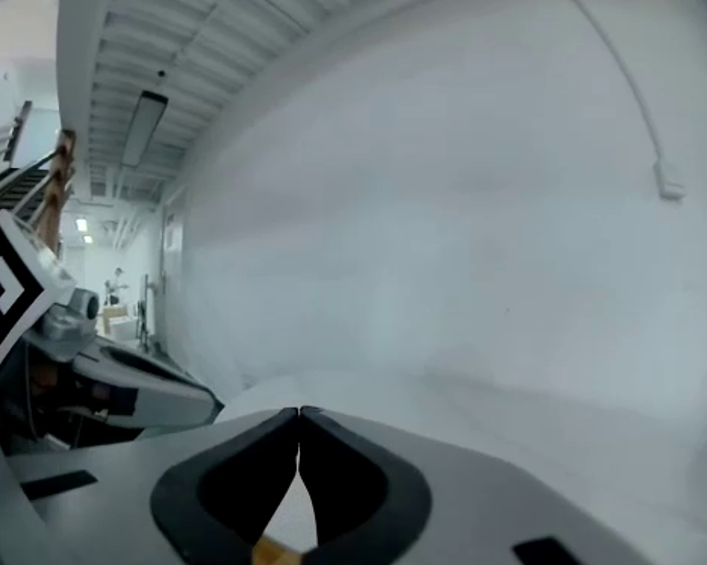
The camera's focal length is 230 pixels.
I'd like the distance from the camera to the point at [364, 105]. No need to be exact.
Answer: 0.90 metres, roughly.
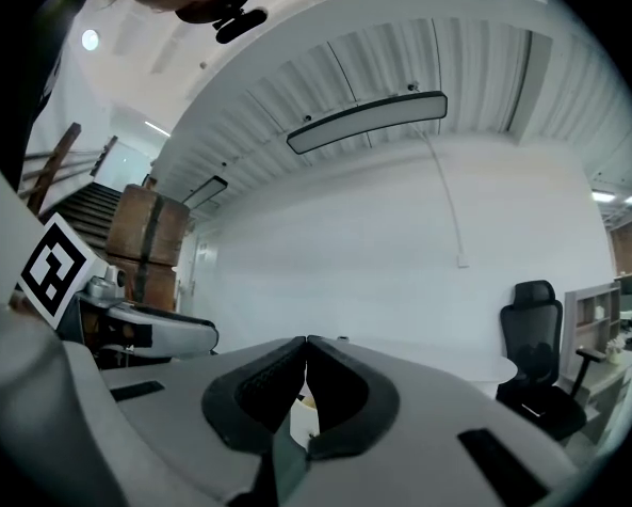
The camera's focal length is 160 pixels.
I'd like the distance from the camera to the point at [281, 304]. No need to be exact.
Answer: 1.68 metres, roughly.
